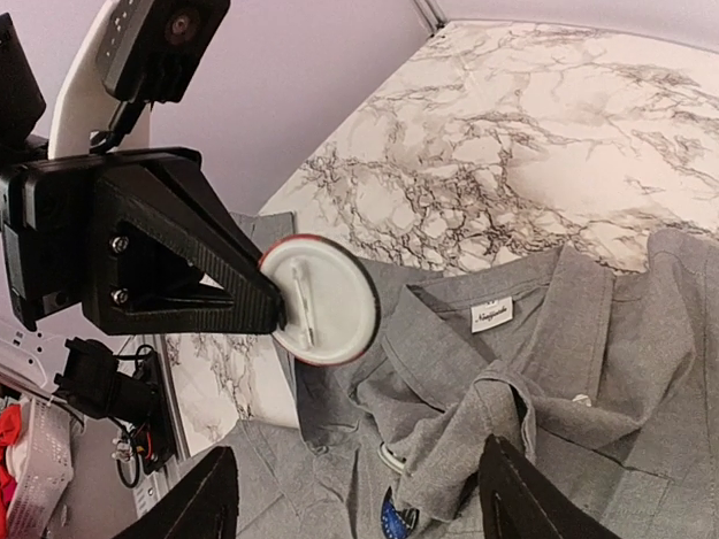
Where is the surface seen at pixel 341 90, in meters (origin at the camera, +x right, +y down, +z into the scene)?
(-0.030, -0.306, 0.631)

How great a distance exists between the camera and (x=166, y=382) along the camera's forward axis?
1.588ft

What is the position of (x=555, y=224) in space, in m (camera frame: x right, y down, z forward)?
(0.156, -0.035, 0.289)

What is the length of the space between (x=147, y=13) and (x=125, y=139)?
2.59 inches

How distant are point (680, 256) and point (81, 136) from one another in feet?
1.045

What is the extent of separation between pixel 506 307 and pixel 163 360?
0.469m

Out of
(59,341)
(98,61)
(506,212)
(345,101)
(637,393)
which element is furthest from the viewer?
(345,101)

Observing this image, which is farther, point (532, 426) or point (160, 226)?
point (532, 426)

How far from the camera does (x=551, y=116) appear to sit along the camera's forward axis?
34.4cm

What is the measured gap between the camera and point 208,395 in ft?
1.390

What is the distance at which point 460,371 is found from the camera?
257 mm

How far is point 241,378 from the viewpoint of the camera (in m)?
0.406

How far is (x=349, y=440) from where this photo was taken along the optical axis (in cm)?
28.1

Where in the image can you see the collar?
(533, 321)

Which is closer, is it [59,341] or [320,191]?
[59,341]

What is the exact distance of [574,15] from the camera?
395 millimetres

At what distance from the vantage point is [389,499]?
0.745 ft

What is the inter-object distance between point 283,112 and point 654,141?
1.721 ft
